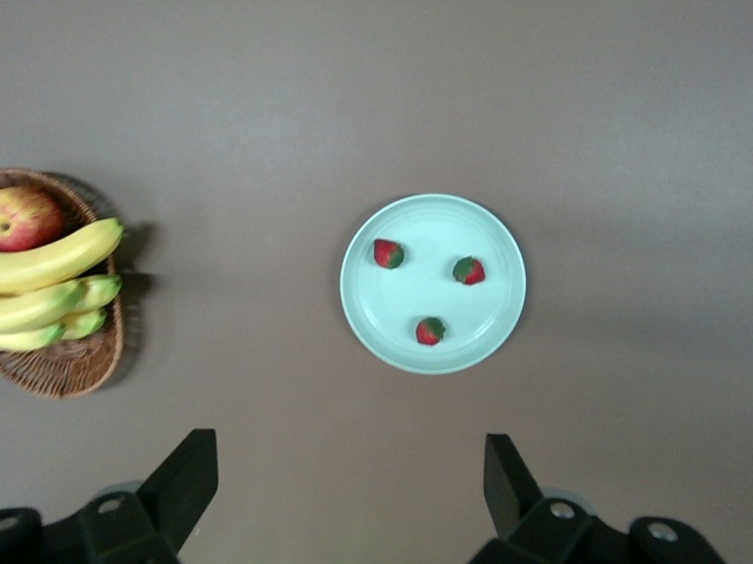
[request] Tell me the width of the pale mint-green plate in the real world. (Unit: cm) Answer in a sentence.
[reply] My estimate is 20.0 cm.
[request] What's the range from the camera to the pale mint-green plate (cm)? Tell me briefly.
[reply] Maybe 50.1 cm.
